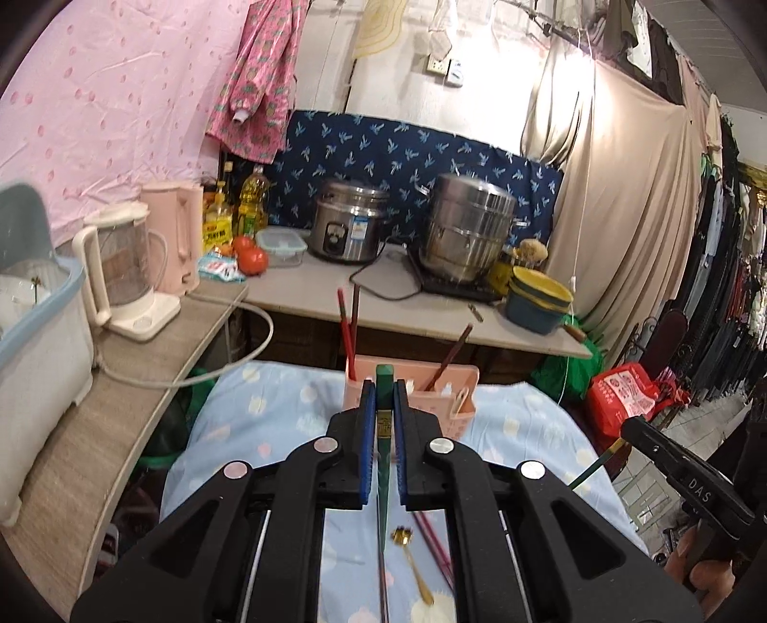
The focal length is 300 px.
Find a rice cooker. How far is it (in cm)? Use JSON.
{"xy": [347, 224], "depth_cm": 87.9}
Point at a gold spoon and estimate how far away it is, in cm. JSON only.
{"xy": [412, 560], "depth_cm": 26.4}
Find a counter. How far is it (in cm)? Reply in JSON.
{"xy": [384, 306], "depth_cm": 77.1}
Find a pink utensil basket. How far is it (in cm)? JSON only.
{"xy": [450, 411], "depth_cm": 36.3}
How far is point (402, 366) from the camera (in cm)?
39.8
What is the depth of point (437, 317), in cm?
78.8
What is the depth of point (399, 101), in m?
1.012
